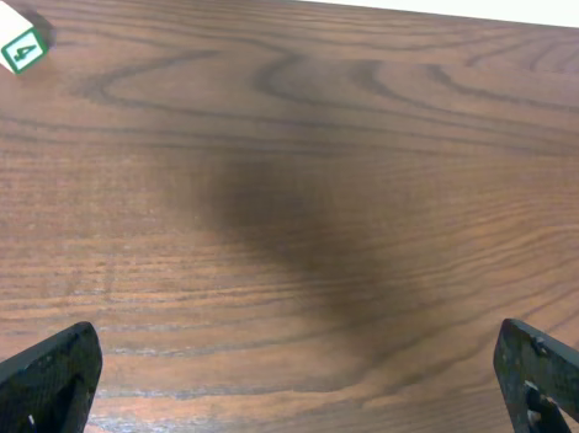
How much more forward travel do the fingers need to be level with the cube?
220mm
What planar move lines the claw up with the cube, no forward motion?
194mm to the left; 66mm up
